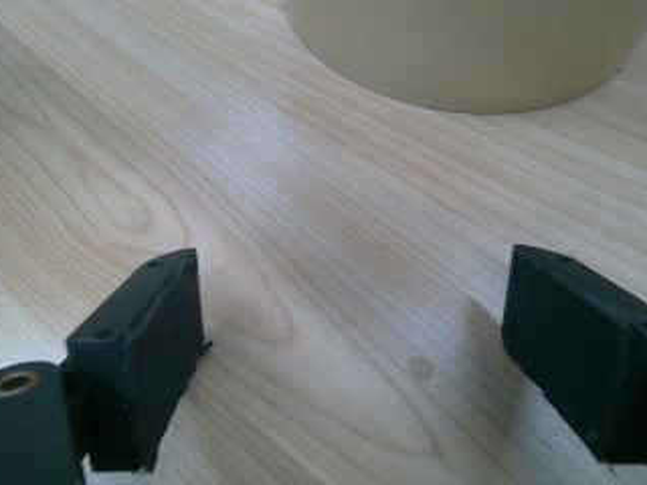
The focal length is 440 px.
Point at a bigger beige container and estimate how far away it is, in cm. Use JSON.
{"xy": [474, 55], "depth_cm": 12.3}
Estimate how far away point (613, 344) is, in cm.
6.2
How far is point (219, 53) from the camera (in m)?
0.16
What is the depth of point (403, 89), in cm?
13.9
